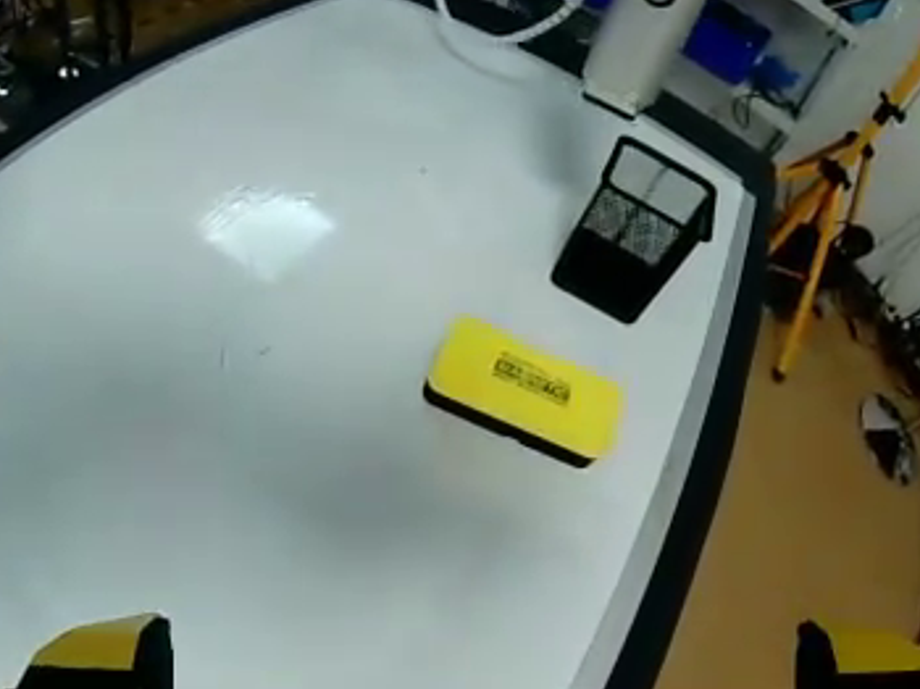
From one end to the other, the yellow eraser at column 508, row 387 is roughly 110 mm.
